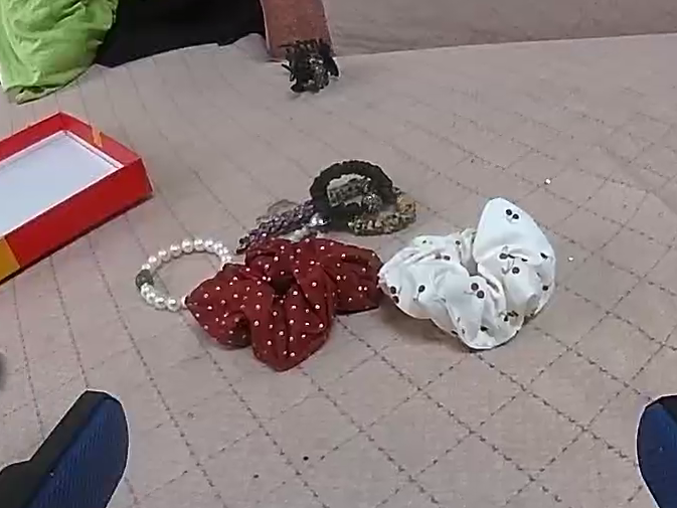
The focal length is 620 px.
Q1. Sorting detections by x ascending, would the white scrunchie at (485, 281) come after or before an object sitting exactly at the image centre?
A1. after

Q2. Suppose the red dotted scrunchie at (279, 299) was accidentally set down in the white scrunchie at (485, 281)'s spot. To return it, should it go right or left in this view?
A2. left

